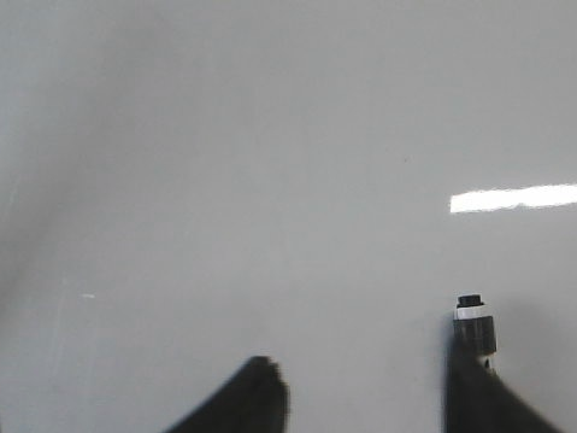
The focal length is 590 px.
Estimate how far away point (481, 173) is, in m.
0.359
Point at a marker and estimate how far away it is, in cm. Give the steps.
Location: (475, 322)
Opposite edges: (456, 336), (494, 331)
Span in pixels = √((494 - 456)² + (336 - 331)²) = 38 px
True span ≈ 2.2 cm
Distance = focal length · true span / span in pixels = 590 · 2.2 / 38 = 34.2 cm
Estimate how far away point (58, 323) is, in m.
0.379
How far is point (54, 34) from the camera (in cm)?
37.6
